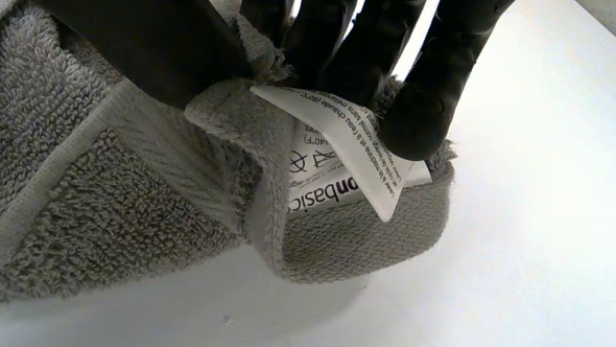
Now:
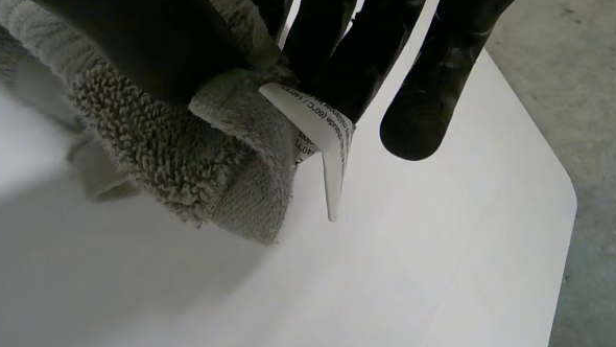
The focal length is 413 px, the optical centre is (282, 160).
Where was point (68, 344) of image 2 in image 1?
out of view
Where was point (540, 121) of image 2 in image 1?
out of view
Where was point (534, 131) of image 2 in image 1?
out of view
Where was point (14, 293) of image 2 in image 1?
out of view
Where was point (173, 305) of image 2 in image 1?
out of view
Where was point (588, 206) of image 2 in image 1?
out of view
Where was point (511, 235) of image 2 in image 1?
out of view
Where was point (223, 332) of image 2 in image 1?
out of view
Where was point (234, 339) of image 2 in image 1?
out of view
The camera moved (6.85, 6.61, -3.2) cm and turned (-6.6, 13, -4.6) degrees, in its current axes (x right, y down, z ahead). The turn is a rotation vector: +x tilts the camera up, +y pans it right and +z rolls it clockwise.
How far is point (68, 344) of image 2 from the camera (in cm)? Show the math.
Same point in image 1: out of view, so can't triangulate
Depth by eye ≈ 16.3 cm
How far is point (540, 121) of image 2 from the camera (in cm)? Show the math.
Same point in image 1: out of view, so can't triangulate
Depth by eye ≈ 60.6 cm
